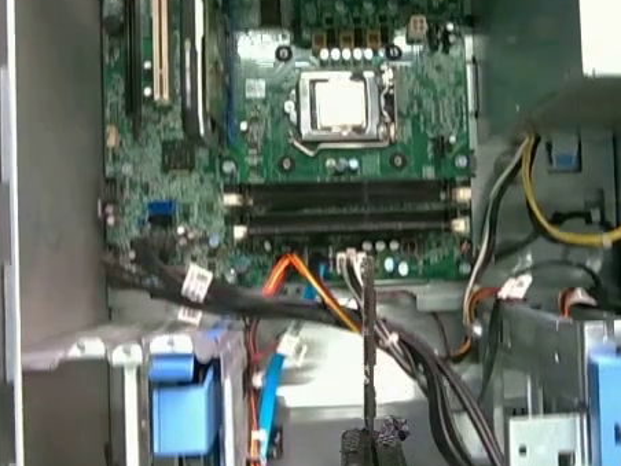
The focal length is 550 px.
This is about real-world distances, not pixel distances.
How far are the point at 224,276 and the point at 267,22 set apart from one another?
17.3 centimetres

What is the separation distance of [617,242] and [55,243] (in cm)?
35.9

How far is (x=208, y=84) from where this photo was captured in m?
0.297

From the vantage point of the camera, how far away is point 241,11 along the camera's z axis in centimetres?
37.0

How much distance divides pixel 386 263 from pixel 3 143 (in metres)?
0.225

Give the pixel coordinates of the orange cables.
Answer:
(300,267)

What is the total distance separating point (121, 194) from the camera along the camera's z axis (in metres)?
0.360

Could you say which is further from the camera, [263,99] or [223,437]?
[263,99]

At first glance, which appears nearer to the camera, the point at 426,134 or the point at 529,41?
the point at 529,41

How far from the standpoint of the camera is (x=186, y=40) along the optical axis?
29.8cm

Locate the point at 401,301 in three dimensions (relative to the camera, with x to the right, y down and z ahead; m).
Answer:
(0.063, 0.048, 0.374)

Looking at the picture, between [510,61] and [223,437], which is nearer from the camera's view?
[223,437]

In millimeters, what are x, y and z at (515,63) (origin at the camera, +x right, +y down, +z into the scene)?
(116, -96, 303)

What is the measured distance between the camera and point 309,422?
376 mm

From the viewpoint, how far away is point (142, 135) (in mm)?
365

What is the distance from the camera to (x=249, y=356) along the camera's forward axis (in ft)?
0.994

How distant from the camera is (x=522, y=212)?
373mm

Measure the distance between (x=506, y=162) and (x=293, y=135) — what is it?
0.149 metres
